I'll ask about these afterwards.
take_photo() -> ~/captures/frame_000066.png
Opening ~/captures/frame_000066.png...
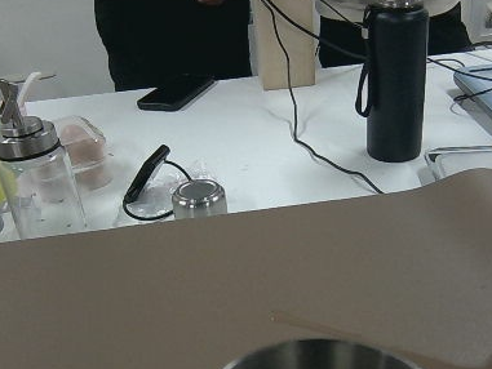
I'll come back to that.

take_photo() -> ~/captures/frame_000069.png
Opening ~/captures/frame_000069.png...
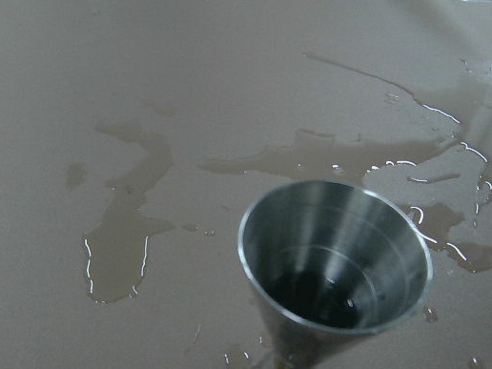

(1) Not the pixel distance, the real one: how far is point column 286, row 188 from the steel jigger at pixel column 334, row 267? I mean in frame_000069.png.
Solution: ~3.2 cm.
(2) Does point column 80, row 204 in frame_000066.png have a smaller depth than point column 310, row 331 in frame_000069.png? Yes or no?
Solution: No.
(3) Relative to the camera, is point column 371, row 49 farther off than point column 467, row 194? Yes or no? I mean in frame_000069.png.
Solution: Yes.
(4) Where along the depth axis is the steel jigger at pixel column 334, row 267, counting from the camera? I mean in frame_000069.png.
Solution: ~13.7 cm.
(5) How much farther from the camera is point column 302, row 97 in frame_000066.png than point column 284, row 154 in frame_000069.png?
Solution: 70.1 cm.
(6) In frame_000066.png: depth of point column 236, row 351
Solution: ~33.9 cm.
